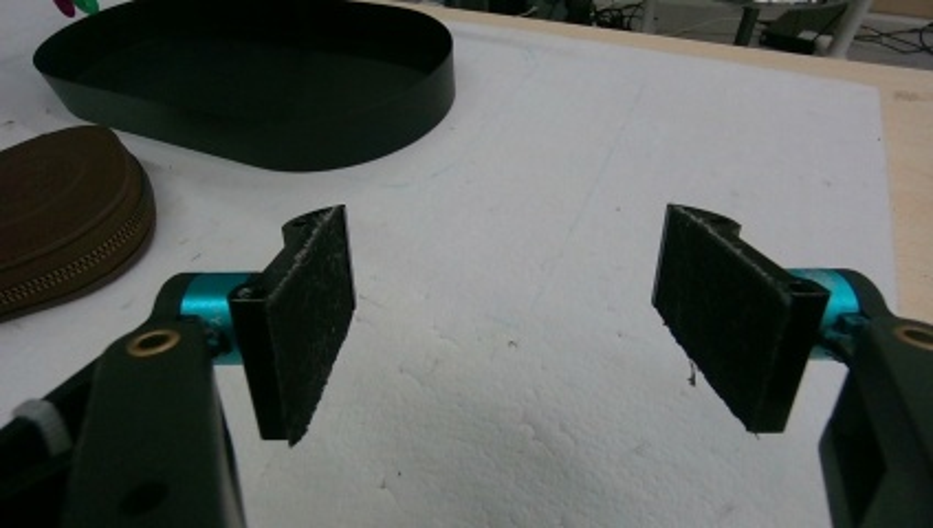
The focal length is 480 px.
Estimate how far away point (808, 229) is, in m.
0.20
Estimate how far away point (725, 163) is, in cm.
23.6
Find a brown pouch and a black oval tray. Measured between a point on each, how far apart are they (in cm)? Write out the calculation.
Brown pouch: pixel (75, 192), depth ≈ 20.8 cm
Black oval tray: pixel (287, 86), depth ≈ 32.2 cm
Difference in the image plane ≈ 10.1 cm
Depth difference = 32.2 − 20.8 = 11.4 cm
Distance = √(difference in the image plane² + depth difference²) = √(10.1² + 11.4²) = 15.2 cm
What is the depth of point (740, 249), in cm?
8.2
